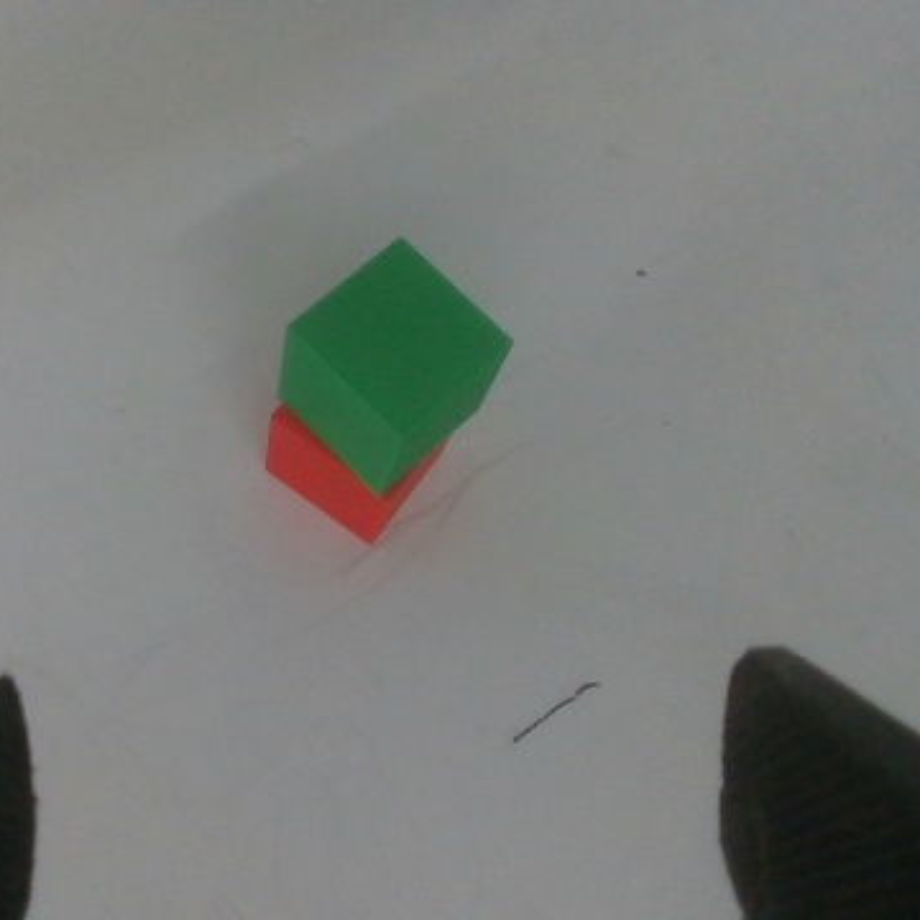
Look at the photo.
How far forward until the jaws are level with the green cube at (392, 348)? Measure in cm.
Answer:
23.2 cm
